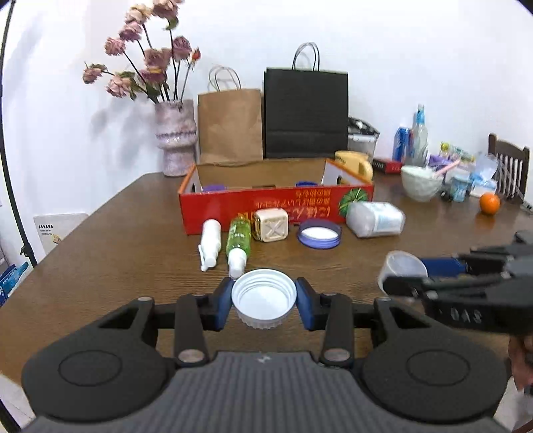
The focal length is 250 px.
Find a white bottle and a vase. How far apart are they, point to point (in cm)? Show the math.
White bottle: pixel (210, 245), depth: about 31.2 cm
Vase: pixel (176, 136), depth: about 66.7 cm
Gap across the image: about 34.0 cm
Depth gap = 66.7 - 31.2 = 35.5 cm
Distance = sqrt(gap across the image^2 + depth gap^2) = sqrt(34.0^2 + 35.5^2) = 49.2 cm
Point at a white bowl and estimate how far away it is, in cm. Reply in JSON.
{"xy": [420, 185], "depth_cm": 50.0}
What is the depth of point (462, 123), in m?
0.765
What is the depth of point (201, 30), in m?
0.624
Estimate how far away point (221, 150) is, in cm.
74.3
